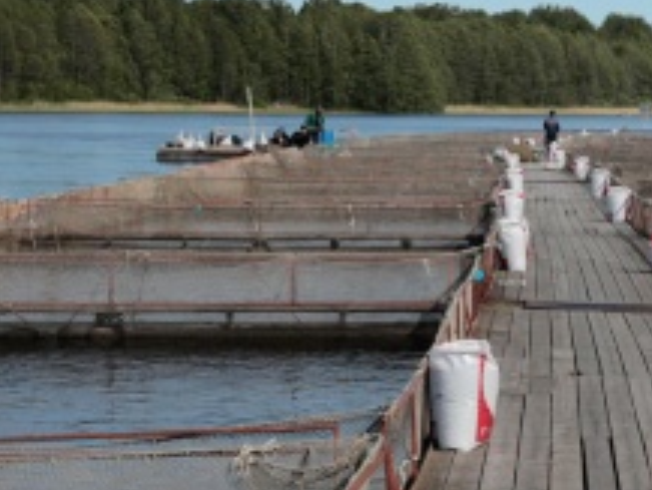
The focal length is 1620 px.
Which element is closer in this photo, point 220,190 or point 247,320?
point 247,320

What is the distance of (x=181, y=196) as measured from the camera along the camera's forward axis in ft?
208

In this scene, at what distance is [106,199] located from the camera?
5500cm

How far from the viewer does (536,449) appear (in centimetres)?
1627

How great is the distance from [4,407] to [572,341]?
37.3 ft

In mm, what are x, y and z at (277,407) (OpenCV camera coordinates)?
(-868, 2991, 30029)

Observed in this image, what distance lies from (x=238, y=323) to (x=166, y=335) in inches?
66.2

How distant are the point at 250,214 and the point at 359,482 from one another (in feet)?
146

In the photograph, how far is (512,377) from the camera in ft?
67.8

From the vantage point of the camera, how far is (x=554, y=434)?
16990 mm

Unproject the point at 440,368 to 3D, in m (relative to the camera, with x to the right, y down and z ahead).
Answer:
(1.15, 1.25, 16.29)

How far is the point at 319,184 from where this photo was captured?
6958 cm

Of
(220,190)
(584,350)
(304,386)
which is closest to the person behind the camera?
(584,350)

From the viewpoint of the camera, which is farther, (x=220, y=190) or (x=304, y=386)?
(x=220, y=190)

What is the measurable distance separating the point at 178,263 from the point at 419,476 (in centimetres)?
2250

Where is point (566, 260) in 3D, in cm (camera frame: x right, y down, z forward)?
(530, 33, 3537)

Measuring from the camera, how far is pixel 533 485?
583 inches

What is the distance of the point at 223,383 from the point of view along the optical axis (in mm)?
32270

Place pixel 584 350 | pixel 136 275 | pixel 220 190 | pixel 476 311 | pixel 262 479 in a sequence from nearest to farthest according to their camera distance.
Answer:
pixel 262 479
pixel 584 350
pixel 476 311
pixel 136 275
pixel 220 190

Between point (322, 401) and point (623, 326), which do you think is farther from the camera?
point (322, 401)

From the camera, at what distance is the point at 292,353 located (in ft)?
115

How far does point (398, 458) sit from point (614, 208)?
3144 cm

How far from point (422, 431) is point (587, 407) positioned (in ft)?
10.6
